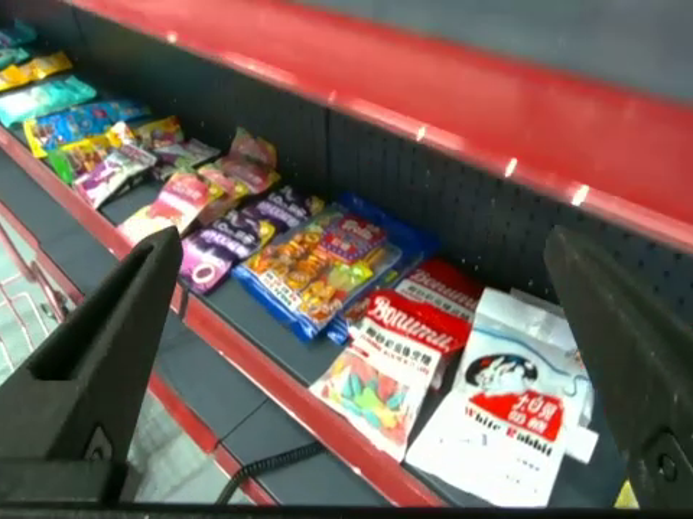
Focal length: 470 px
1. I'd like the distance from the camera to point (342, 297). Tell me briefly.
Roughly 60.5 cm from the viewpoint.
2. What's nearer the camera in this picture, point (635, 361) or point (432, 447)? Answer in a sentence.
Point (635, 361) is nearer.
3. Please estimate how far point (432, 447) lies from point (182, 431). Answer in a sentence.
It's about 72.2 cm.
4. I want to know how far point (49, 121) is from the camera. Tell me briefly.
Somewhere near 93.2 cm.
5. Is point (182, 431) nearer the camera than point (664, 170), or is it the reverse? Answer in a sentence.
The nearer one is point (664, 170).
